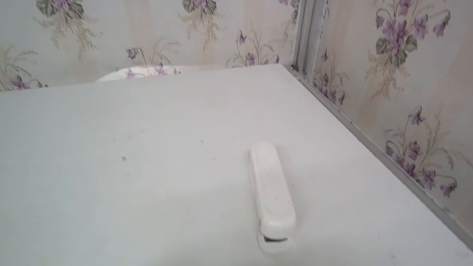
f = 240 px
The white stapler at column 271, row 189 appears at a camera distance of 0.20 metres.
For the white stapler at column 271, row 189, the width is 0.03 metres.
